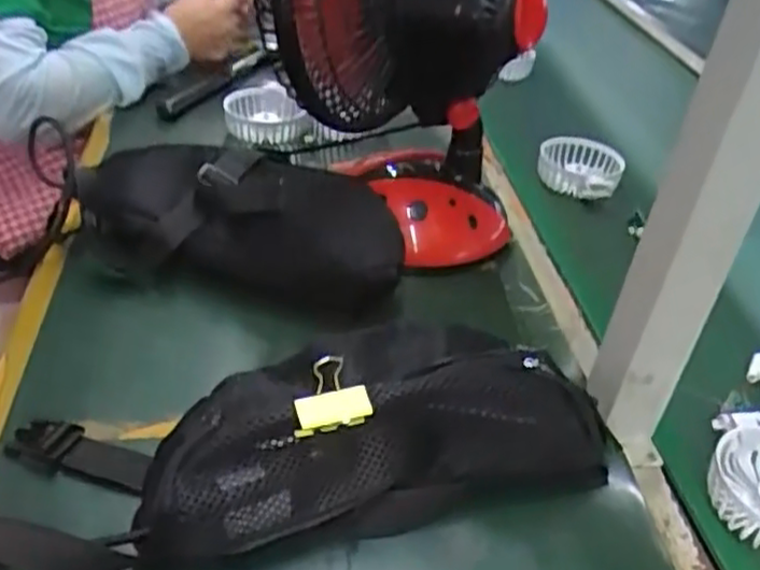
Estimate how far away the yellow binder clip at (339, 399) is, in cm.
42.0
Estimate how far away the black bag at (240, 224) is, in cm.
62.9
